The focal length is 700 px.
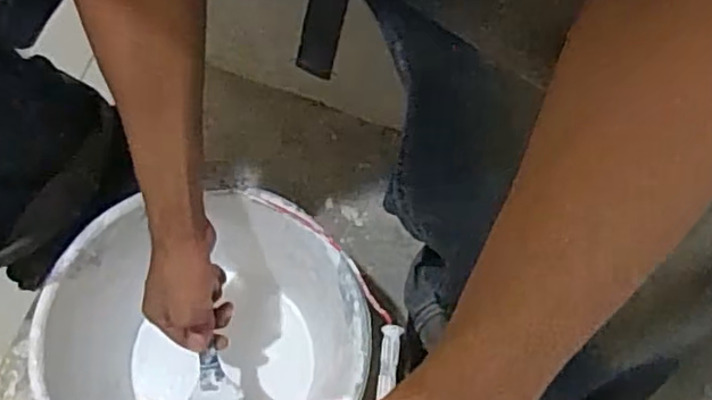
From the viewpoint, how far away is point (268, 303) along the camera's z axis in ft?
2.516

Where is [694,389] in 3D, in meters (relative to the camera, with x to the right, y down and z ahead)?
(0.256, 0.144, 0.544)

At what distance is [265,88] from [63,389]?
1.509ft

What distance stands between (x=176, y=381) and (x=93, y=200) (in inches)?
8.66

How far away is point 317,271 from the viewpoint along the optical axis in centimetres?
66.1

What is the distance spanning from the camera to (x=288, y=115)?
0.884m

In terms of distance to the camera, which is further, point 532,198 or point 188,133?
point 188,133

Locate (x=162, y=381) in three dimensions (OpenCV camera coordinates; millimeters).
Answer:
(-215, 200, 752)

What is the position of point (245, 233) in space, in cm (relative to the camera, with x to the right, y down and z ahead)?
(-12.5, 3.7, 77.2)

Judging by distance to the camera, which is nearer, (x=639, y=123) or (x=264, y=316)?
(x=639, y=123)

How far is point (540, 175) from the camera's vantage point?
0.957ft

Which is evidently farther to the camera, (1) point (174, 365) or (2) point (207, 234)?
(1) point (174, 365)

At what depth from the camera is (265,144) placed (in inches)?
34.46

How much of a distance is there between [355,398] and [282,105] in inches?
17.04

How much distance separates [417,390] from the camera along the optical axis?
0.274m

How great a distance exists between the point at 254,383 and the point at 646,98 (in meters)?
0.567

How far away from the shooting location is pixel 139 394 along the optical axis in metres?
0.738

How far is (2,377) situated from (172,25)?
519 millimetres

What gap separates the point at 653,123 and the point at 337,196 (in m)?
0.599

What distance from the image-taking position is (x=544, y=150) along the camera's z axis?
29.2cm

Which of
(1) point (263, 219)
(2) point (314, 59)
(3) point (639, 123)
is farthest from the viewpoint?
(1) point (263, 219)

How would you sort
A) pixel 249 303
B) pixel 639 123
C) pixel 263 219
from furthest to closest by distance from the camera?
pixel 249 303 > pixel 263 219 > pixel 639 123

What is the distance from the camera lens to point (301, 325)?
2.517 feet
